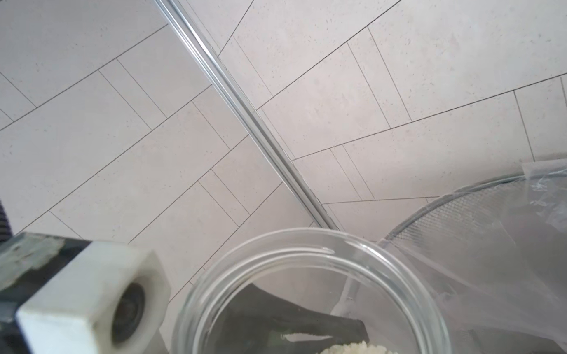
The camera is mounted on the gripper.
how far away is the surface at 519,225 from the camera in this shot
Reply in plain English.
About 235 mm from the camera.

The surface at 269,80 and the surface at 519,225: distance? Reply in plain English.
Just about 456 mm.

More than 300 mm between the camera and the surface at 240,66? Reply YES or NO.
YES

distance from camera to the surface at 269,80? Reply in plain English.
It's about 558 mm away.

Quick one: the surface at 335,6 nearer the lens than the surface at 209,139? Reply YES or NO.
YES

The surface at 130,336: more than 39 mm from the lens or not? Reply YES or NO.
YES

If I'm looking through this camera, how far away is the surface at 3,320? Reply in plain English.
Depth: 86 mm.

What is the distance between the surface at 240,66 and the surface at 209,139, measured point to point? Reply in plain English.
That's roughly 156 mm.

